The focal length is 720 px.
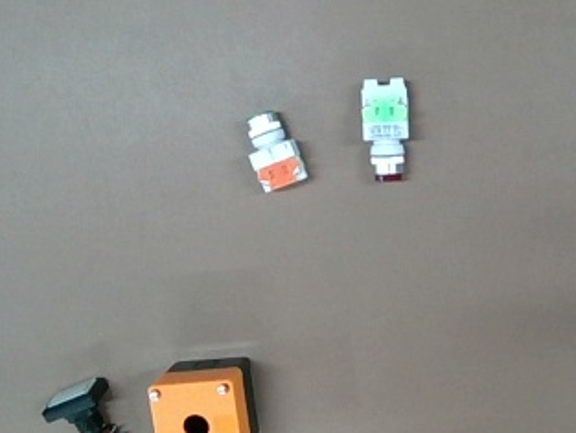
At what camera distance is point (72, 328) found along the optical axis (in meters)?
0.67

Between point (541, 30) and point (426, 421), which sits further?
point (426, 421)

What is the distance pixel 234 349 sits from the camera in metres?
0.65

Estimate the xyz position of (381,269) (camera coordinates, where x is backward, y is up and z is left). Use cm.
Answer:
(-62.0, -4.7, -8.3)

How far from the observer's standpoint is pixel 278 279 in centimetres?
63.7

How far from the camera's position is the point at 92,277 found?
664mm

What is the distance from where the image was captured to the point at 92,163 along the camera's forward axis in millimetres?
652

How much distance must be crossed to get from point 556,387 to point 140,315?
37.8 cm

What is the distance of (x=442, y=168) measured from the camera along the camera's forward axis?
1.972 feet

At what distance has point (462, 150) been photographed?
0.60 m

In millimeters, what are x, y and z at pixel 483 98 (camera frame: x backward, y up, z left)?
(-589, 99, -164)

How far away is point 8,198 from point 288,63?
0.27 metres

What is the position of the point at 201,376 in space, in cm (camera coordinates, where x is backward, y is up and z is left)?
(-61.2, -13.5, 7.1)

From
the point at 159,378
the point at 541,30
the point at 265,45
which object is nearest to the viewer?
the point at 541,30

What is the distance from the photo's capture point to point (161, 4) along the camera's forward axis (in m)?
0.63

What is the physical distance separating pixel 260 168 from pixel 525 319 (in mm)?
264

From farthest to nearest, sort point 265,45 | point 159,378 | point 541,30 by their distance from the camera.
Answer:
point 159,378, point 265,45, point 541,30

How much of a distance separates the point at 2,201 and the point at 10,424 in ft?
0.68

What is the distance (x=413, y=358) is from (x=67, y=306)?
313 mm

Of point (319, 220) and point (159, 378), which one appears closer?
point (319, 220)

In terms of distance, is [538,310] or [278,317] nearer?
[538,310]

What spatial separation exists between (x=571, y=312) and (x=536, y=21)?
251 millimetres

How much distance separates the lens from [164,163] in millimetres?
642
